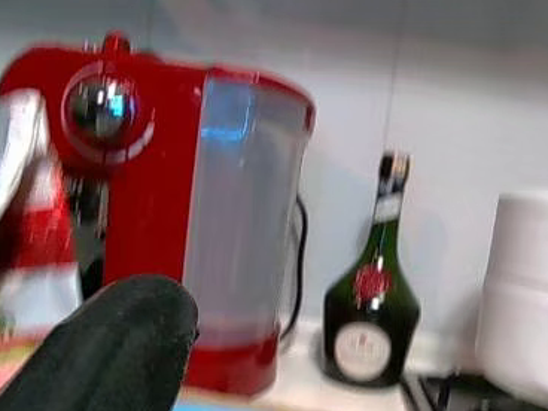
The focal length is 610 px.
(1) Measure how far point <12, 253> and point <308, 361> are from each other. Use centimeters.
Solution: 47.9
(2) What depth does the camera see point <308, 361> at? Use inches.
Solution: 24.6
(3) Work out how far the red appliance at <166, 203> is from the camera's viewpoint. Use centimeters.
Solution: 48.3
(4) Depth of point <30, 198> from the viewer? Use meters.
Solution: 0.188
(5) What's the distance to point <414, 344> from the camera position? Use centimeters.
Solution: 65.3
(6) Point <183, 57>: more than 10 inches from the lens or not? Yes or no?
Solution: yes
